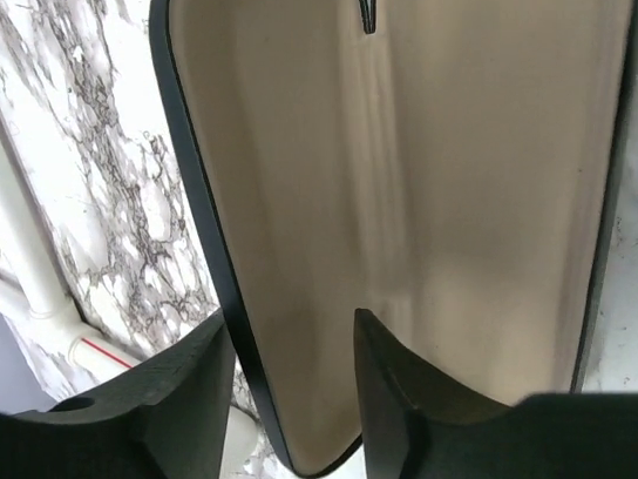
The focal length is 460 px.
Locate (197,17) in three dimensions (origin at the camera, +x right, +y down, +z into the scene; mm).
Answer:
(-24, -43, 91)

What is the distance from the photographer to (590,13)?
106 millimetres

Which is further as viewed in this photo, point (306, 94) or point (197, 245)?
point (197, 245)

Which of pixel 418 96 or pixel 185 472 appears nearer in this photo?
pixel 185 472

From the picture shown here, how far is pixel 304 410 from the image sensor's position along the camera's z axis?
142 mm

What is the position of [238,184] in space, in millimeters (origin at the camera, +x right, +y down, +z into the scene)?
(-19, -13, 107)

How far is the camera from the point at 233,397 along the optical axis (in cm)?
30.3

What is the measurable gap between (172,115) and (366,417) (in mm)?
84

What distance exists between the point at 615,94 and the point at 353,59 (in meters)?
0.068

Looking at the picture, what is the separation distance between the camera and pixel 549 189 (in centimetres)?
12.8

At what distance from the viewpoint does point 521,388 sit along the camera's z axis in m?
0.163

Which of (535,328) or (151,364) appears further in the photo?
(535,328)

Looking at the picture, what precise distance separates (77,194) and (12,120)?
6.3cm

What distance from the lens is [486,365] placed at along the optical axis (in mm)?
165

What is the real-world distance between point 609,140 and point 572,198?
17 millimetres

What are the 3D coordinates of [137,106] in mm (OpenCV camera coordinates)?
(-84, -62, 215)

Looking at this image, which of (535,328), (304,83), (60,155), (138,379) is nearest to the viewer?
(138,379)

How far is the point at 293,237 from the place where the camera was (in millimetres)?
127

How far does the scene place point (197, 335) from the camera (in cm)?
11.5

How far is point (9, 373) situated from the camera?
58.4 centimetres

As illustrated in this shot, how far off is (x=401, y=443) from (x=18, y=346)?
66.0 cm

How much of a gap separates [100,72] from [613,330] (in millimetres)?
236

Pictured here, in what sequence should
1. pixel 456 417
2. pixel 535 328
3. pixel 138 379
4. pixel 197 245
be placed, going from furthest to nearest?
1. pixel 197 245
2. pixel 535 328
3. pixel 138 379
4. pixel 456 417
